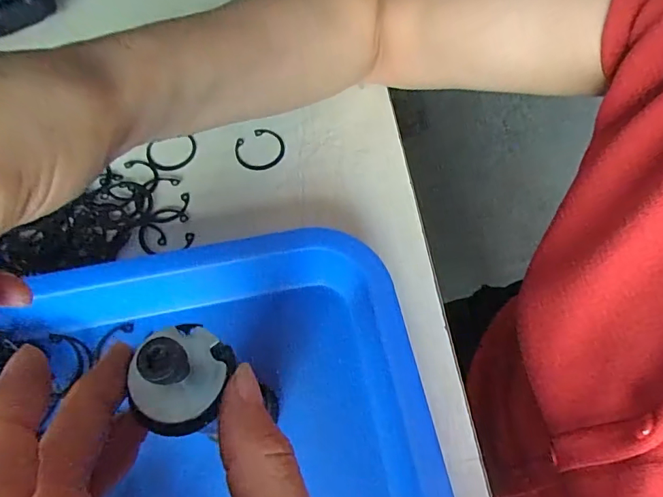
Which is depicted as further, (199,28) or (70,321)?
(70,321)

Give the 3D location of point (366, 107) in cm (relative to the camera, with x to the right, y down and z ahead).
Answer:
(2.7, -10.8, 35.1)

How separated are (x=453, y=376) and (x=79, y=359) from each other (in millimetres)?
219

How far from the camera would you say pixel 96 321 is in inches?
10.83

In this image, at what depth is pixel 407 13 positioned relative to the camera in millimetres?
279

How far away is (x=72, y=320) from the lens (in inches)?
10.69

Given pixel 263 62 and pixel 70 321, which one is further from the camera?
pixel 70 321

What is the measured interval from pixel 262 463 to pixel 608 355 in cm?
16.8

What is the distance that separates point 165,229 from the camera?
30.9 cm

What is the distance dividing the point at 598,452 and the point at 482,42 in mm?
214

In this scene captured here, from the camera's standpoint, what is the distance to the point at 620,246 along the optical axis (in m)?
0.198

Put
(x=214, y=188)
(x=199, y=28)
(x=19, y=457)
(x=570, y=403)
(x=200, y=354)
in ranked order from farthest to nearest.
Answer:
(x=214, y=188) → (x=570, y=403) → (x=199, y=28) → (x=200, y=354) → (x=19, y=457)

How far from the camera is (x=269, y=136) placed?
34.1 centimetres

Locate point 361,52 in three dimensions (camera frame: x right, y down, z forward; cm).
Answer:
(1.9, -12.6, 29.4)

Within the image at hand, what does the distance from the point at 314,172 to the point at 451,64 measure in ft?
0.380

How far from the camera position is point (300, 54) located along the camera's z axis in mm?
256

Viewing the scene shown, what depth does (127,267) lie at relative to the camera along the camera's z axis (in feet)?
0.865

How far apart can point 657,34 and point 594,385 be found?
154mm

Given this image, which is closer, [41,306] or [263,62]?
[263,62]

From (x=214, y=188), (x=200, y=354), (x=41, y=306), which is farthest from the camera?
(x=214, y=188)

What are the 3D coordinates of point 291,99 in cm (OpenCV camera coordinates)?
(-2.5, -9.3, 28.6)

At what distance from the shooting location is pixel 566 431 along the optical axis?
9.09 inches

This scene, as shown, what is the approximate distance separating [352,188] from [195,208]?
0.111 metres
